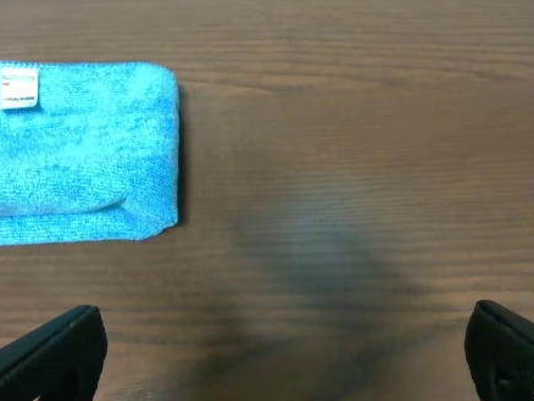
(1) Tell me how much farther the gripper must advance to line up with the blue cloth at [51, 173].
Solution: ~4.7in
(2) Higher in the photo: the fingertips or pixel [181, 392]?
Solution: The fingertips
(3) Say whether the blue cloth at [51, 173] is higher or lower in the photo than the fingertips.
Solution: Higher
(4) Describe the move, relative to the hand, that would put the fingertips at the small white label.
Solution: Left by 6.5in, up by 0.9in, forward by 7.0in
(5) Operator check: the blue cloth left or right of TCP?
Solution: Left
